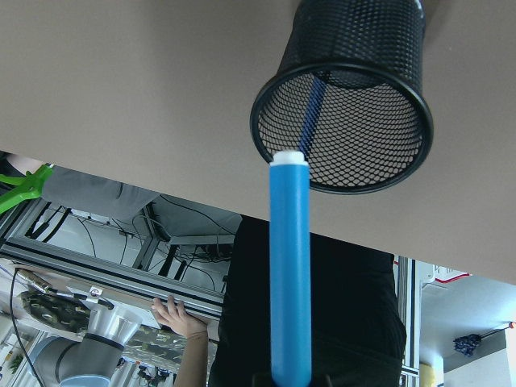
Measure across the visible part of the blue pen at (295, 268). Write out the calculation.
Physical span ≈ 1.3 cm
Edge pixels: (270, 268), (310, 268)
Span in the image = 310 - 270 = 40 px
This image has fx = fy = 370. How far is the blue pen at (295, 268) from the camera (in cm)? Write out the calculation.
Distance = focal length · physical span / span in the image = 370 · 1.3 / 40 = 12.0 cm
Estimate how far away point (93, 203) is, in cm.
106.3
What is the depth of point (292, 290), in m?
0.121
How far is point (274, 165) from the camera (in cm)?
12.0
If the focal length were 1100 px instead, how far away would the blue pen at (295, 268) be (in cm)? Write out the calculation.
Distance = focal length · physical span / span in the image = 1100 · 1.3 / 40 = 35.8 cm
